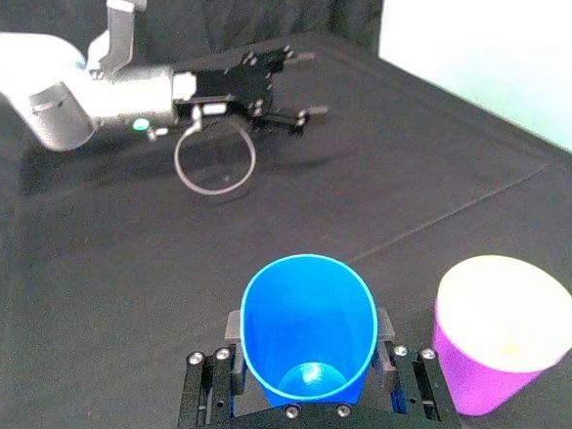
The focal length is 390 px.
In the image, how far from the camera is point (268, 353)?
192 millimetres

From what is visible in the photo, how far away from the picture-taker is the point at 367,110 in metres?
0.55

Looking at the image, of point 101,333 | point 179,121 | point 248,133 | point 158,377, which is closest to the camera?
point 158,377

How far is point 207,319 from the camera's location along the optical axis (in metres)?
0.32

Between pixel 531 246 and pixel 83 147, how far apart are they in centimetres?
55.9

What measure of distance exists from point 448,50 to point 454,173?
1.968 feet

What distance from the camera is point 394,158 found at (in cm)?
45.8

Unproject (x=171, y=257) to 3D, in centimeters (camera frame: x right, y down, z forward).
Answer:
(-11.1, 4.2, 37.1)

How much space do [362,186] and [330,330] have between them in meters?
0.25

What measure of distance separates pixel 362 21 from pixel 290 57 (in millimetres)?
542

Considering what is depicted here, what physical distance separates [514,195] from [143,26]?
26.15 inches

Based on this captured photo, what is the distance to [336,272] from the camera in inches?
7.04

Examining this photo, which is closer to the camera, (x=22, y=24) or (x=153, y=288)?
(x=153, y=288)

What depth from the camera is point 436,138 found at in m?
0.48

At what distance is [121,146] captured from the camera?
0.54 meters

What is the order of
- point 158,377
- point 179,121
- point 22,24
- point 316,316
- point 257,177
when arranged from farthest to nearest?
point 22,24, point 257,177, point 179,121, point 158,377, point 316,316

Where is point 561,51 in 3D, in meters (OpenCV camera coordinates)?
(0.471, -0.279, 0.662)

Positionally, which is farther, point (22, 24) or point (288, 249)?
point (22, 24)

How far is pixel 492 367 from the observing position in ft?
0.60

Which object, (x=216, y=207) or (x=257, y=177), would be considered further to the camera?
(x=257, y=177)

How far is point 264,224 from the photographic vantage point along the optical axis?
1.292ft

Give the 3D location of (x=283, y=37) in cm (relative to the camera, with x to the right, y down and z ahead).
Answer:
(-0.6, -36.7, 80.4)

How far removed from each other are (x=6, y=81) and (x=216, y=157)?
0.23 metres
